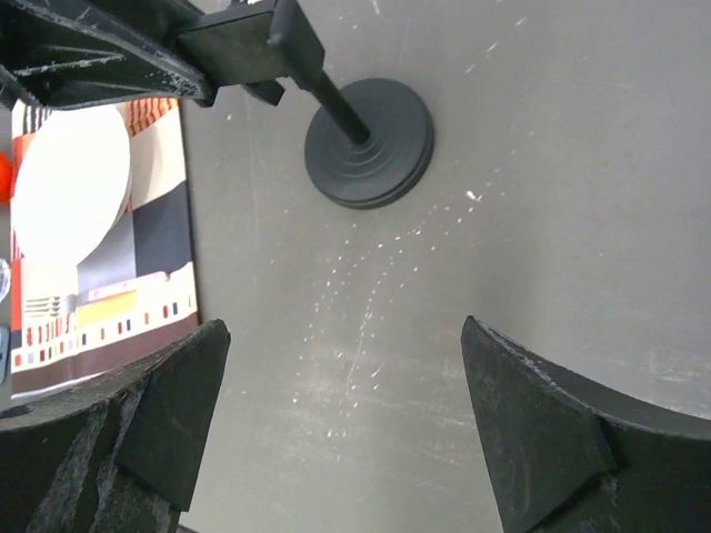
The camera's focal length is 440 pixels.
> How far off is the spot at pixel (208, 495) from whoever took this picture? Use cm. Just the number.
39.2
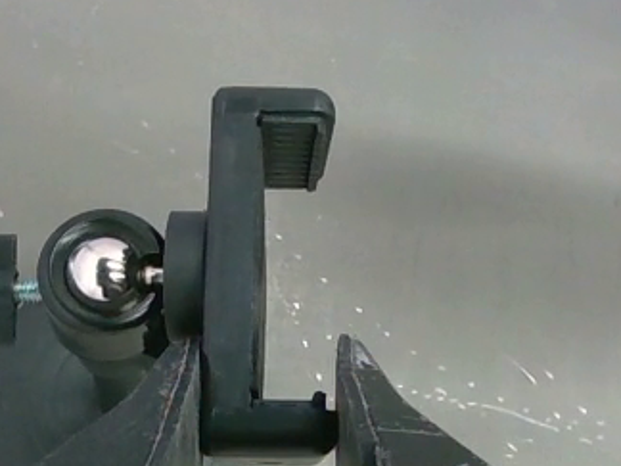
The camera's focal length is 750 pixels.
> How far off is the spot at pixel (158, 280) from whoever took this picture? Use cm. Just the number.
14.7
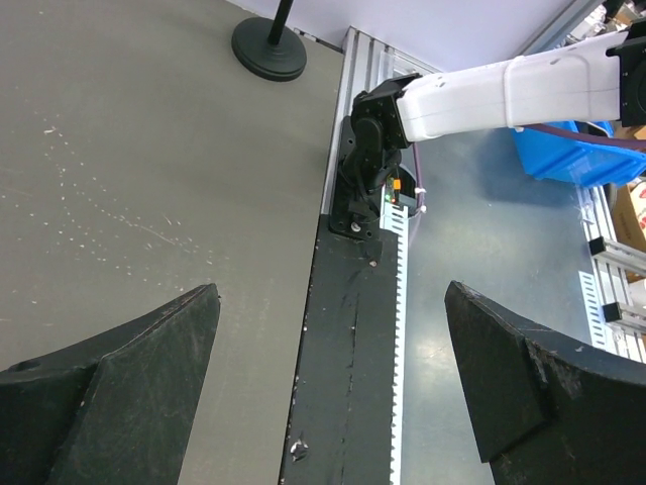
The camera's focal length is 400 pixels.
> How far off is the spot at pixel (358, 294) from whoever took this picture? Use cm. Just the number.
48.0
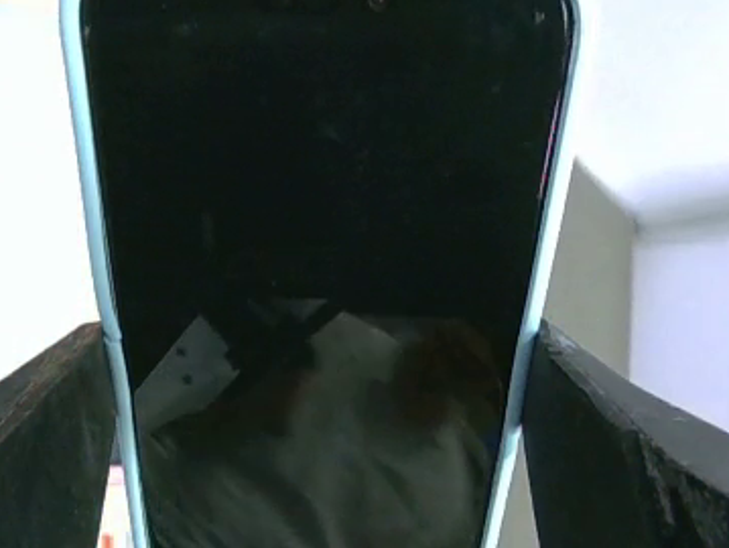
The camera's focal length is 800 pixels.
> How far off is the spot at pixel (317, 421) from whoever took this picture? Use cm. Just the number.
14.4
